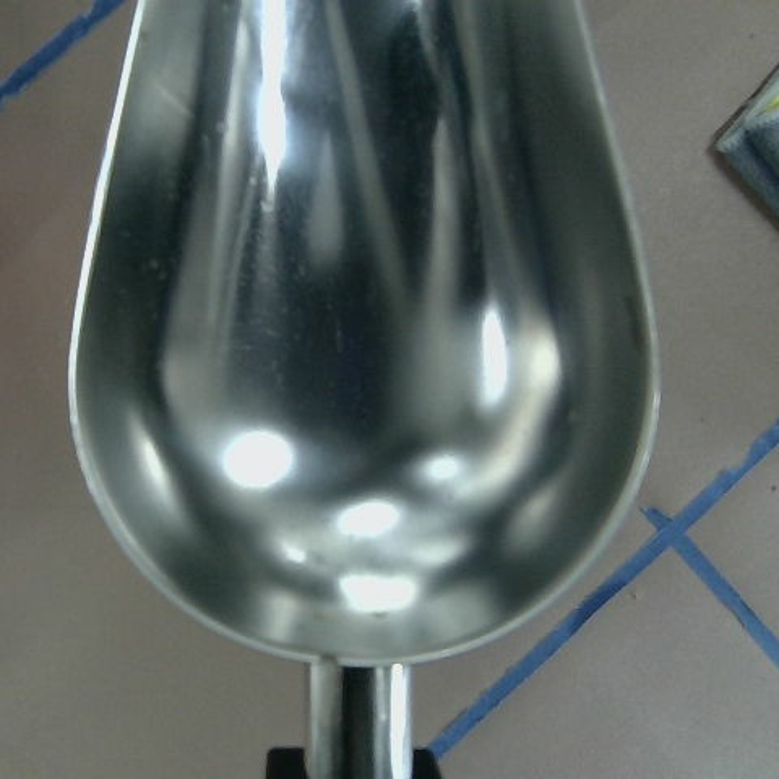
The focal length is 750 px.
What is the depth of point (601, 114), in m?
0.161
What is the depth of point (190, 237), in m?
0.151
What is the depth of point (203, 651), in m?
0.381
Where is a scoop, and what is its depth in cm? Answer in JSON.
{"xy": [362, 372], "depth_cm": 14.8}
